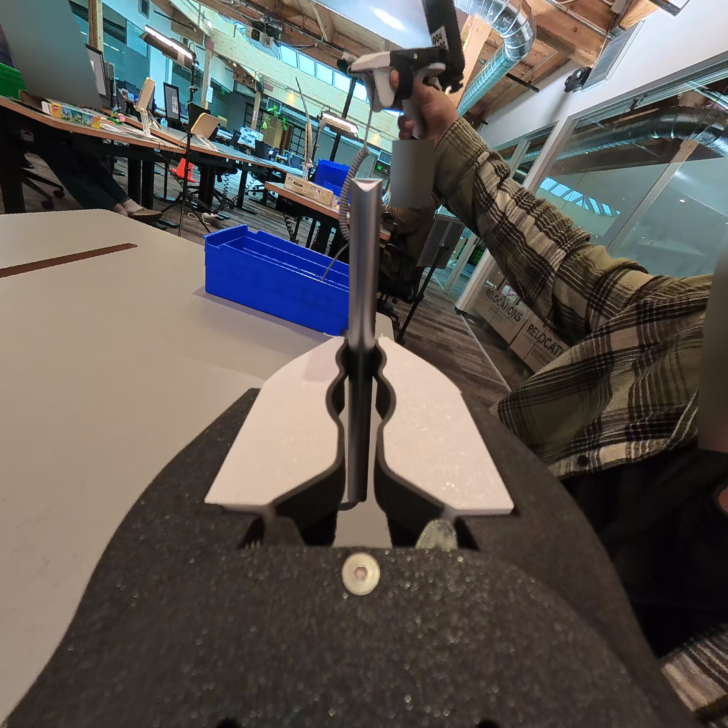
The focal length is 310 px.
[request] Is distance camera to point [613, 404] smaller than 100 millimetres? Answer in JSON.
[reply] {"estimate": false}
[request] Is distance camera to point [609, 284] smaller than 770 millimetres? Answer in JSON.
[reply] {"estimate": true}
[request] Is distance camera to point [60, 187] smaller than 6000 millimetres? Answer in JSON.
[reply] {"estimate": true}
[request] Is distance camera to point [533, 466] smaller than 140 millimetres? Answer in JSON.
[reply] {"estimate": true}
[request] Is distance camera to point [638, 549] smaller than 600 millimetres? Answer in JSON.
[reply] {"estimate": true}
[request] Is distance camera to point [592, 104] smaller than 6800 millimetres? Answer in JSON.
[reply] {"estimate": true}
